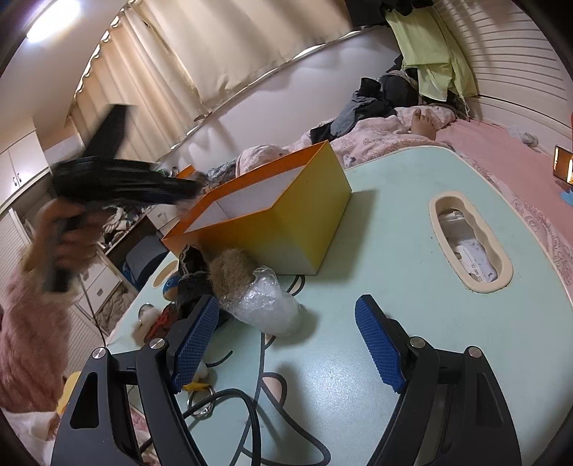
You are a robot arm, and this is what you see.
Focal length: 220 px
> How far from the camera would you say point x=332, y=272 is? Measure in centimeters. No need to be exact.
16 cm
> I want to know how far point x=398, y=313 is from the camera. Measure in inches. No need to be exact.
4 in
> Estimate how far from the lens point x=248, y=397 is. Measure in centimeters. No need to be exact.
11 cm
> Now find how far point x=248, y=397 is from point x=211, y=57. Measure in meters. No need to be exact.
1.73 m
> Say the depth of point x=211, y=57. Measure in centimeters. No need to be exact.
106 cm
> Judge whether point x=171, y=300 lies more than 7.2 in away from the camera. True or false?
true
